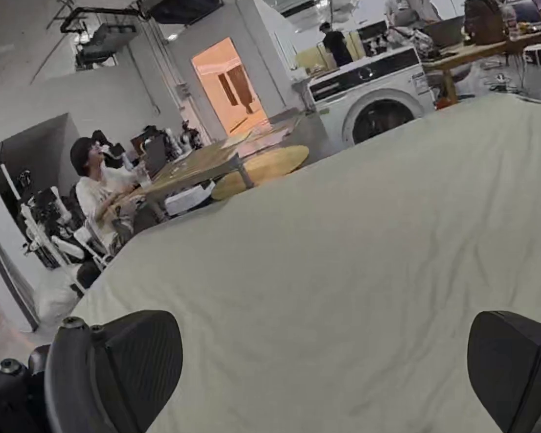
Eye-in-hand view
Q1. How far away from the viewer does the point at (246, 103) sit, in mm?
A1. 6281 millimeters.

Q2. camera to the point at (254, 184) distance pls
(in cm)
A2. 177.4 centimeters.

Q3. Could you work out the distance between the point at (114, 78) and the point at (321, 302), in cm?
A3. 657.4 centimeters.

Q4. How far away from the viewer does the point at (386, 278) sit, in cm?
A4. 43.9 centimeters.

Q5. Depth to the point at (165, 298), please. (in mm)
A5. 742 millimeters.

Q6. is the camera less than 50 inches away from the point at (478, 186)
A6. Yes.

